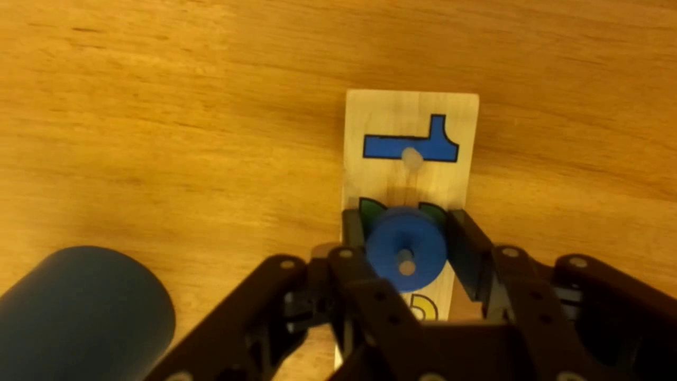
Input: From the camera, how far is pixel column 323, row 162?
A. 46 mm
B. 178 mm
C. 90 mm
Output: B
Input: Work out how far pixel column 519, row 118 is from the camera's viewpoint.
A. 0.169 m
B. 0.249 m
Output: A
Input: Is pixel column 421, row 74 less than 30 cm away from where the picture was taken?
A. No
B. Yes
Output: B
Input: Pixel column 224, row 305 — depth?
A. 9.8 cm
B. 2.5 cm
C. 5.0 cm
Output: A
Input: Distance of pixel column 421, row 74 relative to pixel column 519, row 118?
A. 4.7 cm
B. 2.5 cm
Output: A
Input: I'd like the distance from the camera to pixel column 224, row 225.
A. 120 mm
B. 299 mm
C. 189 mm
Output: C
